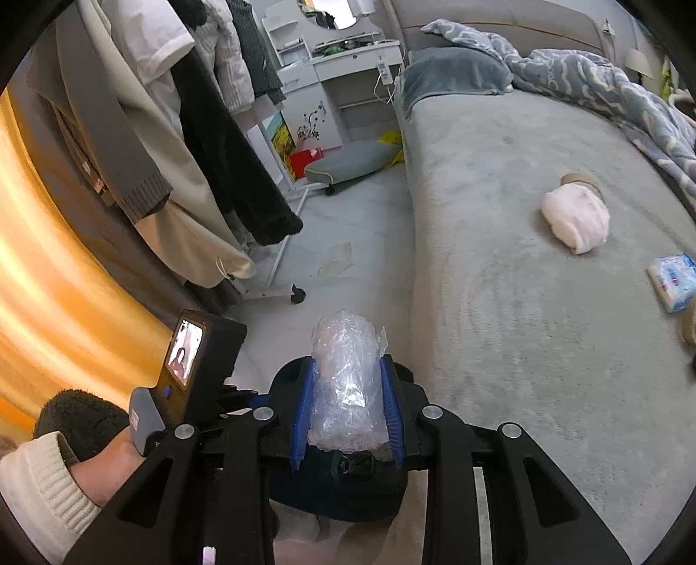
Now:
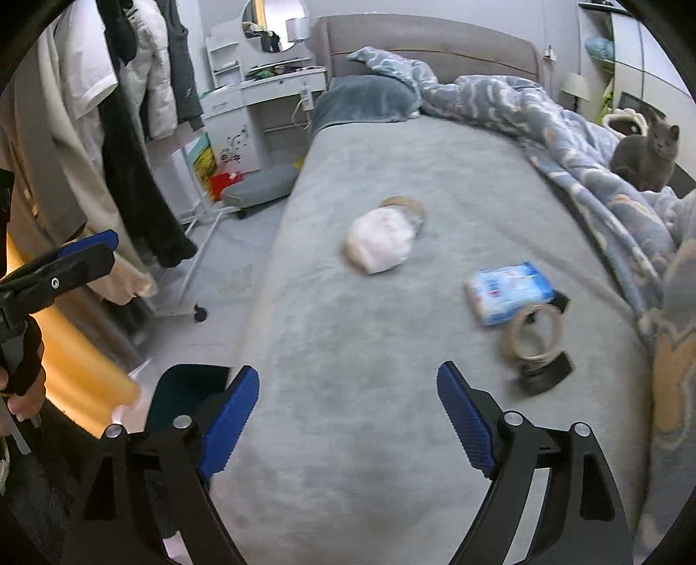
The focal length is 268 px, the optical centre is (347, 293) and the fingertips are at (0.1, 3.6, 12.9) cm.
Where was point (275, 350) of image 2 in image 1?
[514, 344]
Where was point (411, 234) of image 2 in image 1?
[608, 214]
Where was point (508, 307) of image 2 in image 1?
[685, 296]
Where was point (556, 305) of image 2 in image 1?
out of view
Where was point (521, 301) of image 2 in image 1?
[692, 291]
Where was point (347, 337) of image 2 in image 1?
[584, 325]
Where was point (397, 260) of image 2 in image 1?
[601, 242]
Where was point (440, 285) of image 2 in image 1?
[630, 270]
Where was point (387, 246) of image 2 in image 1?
[595, 225]
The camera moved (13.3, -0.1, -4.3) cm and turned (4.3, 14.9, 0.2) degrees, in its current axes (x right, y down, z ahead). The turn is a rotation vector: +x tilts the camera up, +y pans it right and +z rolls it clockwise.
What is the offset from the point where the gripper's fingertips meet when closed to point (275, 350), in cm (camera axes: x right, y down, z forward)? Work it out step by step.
Match in image 1: (514, 344)
Lens distortion: too large to triangulate
Depth ≈ 22.3 cm
Right of the camera ≈ -6.3 cm
Down from the camera ≈ 5.0 cm
Offset = (right, down, depth) - fingertips = (-6.3, 5.0, 22.3) - (0.1, 3.6, 12.9) = (-6.4, 1.4, 9.4) cm
Between the fingers? no
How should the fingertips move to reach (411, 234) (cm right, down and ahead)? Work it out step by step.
Match in image 1: (608, 214)
Lens distortion: too large to triangulate
Depth ≈ 25.5 cm
Right of the camera ≈ 6.3 cm
Down from the camera ≈ -5.8 cm
Offset = (right, down, depth) - fingertips = (6.3, -5.8, 25.5) - (0.1, 3.6, 12.9) = (6.2, -9.4, 12.6) cm
Between the fingers? no
